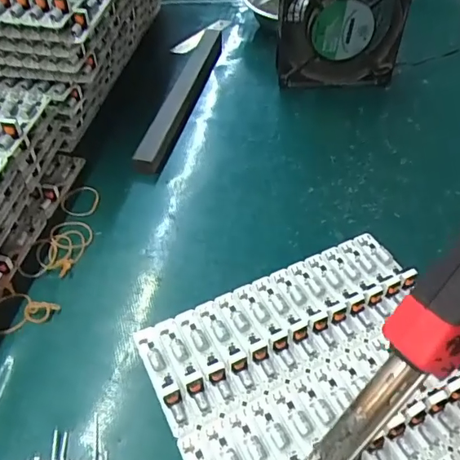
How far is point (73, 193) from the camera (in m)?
0.398
